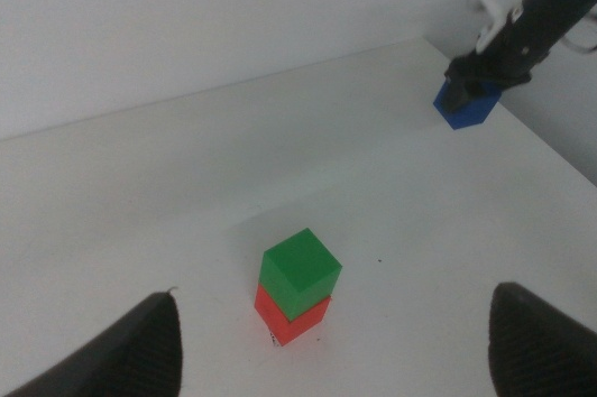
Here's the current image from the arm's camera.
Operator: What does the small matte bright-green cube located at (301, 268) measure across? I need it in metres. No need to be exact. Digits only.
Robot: 0.07
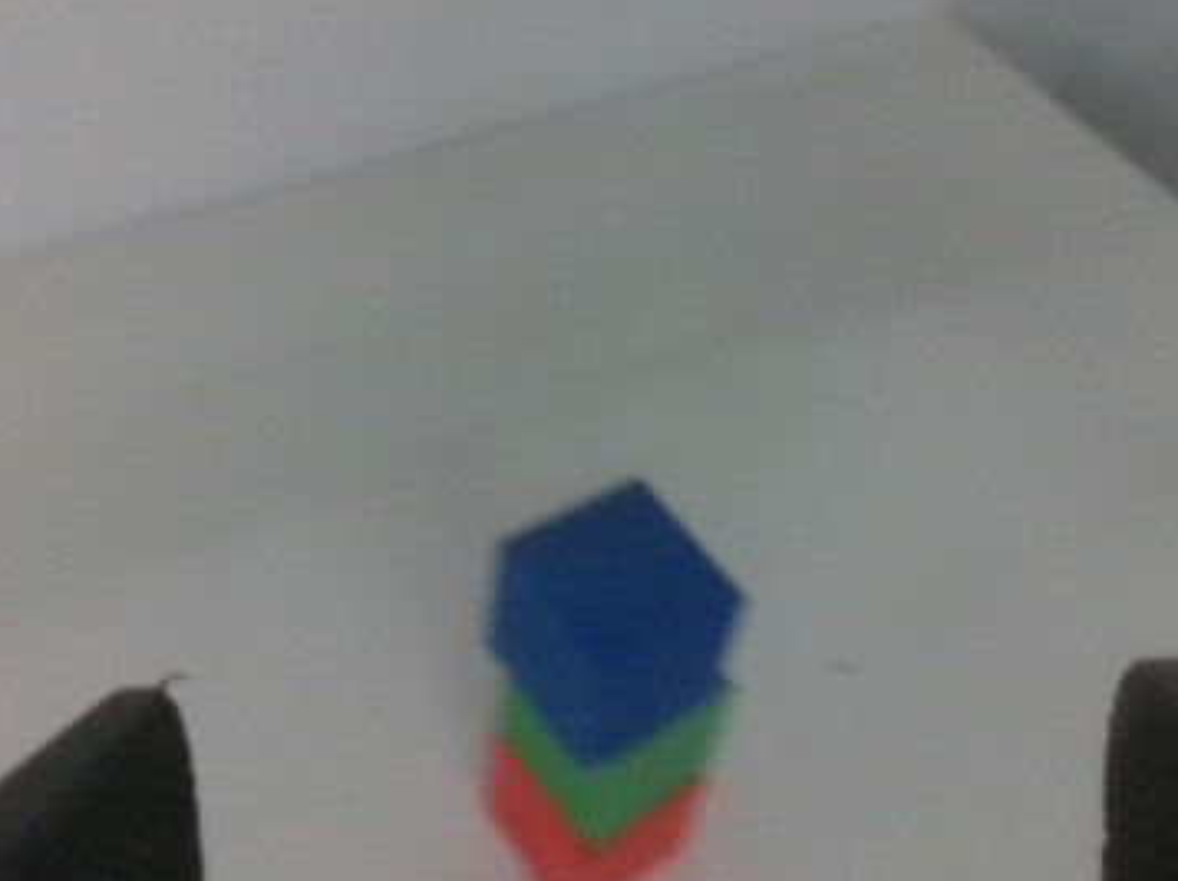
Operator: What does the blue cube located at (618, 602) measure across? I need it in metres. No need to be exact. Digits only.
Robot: 0.07
